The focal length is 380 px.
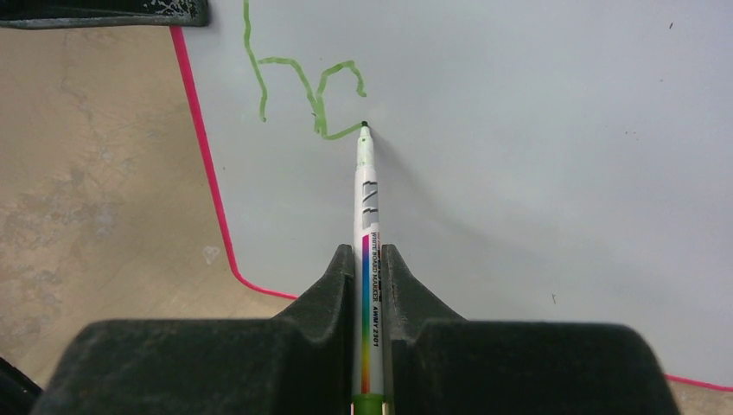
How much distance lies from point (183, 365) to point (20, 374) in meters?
0.437

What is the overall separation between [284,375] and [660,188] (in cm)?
22.6

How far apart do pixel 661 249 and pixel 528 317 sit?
0.099 metres

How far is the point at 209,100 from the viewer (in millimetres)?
199

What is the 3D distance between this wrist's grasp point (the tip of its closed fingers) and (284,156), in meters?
0.097

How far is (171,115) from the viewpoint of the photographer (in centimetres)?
36.0

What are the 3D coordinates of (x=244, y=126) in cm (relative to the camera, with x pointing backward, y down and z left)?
(-20.8, -4.8, 7.2)

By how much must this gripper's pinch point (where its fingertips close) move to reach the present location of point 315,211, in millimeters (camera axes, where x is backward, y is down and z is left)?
(-94, -17, 36)

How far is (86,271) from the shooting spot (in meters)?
0.340

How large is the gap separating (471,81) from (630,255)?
0.150 meters

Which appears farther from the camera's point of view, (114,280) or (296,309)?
(114,280)

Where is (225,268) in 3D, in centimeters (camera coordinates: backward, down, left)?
(-33.9, 4.9, 13.4)

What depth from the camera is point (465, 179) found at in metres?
0.209

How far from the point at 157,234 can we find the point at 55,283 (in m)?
0.103

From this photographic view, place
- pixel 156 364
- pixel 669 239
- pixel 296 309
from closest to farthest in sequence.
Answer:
pixel 156 364 → pixel 296 309 → pixel 669 239

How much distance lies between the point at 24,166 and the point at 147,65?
0.151 m

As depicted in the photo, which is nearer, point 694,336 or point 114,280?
point 694,336

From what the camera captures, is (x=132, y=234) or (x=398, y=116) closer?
(x=398, y=116)

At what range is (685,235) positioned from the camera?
0.688 ft

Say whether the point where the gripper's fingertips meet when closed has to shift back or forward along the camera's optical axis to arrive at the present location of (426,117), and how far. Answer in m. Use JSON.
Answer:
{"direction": "forward", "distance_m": 0.038}

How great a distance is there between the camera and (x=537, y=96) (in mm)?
171

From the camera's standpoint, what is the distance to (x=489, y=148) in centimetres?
19.3

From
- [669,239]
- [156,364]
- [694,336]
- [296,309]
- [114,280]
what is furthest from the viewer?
[114,280]

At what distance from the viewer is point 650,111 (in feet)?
0.549

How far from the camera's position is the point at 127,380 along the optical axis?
32 millimetres

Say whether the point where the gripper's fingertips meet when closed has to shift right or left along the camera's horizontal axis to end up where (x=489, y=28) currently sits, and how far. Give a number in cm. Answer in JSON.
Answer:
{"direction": "right", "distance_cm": 5.0}

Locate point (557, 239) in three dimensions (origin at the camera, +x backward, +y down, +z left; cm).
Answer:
(-22.6, 1.5, -11.1)
